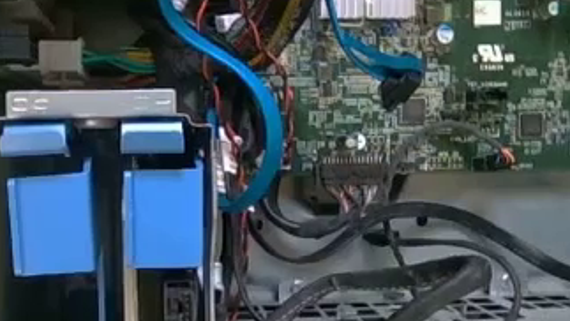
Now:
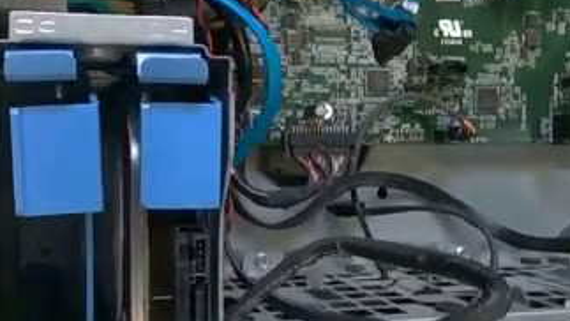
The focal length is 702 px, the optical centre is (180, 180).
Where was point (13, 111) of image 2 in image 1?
[10, 182]
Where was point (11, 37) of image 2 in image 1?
[8, 115]
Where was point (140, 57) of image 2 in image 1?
[124, 129]
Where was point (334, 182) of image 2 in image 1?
[366, 214]
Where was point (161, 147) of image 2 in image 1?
[145, 211]
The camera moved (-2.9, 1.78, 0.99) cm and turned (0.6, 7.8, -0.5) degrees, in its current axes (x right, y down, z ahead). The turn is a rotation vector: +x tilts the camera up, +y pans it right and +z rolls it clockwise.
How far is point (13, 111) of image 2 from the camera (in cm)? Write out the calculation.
Match in image 1: (10, 182)
Lens distortion: small
Corrected for the turn = (10, 182) rotated by (-0.6, -7.8, 0.5) degrees = (-95, 188)
Disparity in x = -95 − 13 = -108 px
Pixels from centre = -95 − 180 = -275 px
Depth = (focal length × move right − pixels from centre × move ahead) ÷ disparity = (702 × (-2.9) − (-275) × 0.99) ÷ (-108) = (-2035.8 − (-272.25)) ÷ (-108) = -1763.55 ÷ (-108) = 16.3 cm
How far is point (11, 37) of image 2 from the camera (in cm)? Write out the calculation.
Match in image 1: (8, 115)
Lens distortion: small
Corrected for the turn = (8, 115) rotated by (-0.6, -7.8, 0.5) degrees = (-97, 118)
Disparity in x = -97 − 11 = -108 px
Pixels from centre = -97 − 180 = -277 px
Depth = (focal length × move right − pixels from centre × move ahead) ÷ disparity = (702 × (-2.9) − (-277) × 0.99) ÷ (-108) = (-2035.8 − (-274.23)) ÷ (-108) = -1761.57 ÷ (-108) = 16.3 cm
